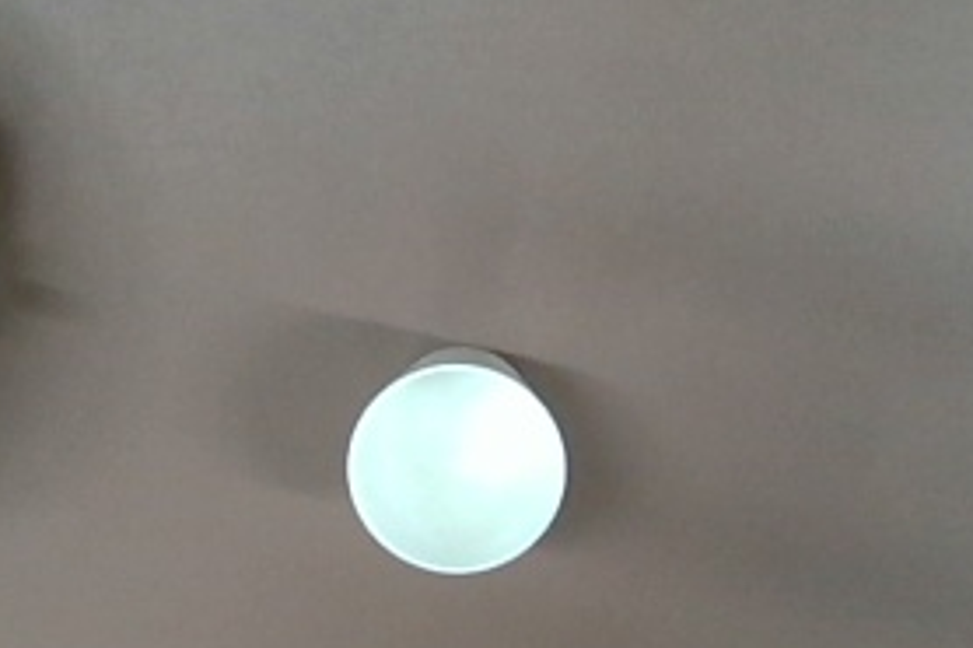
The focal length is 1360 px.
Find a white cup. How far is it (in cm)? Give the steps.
Location: (456, 464)
Edges: (382, 391), (533, 542)
Size in the image = √((533 − 382)² + (542 − 391)²) = 214 px
True size ≈ 7.6 cm
Depth = focal length × true size / size in the image = 1360 × 7.6 / 214 = 48.3 cm
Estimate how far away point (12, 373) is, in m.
0.564
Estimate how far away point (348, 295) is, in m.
0.548
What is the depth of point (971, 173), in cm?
52.1
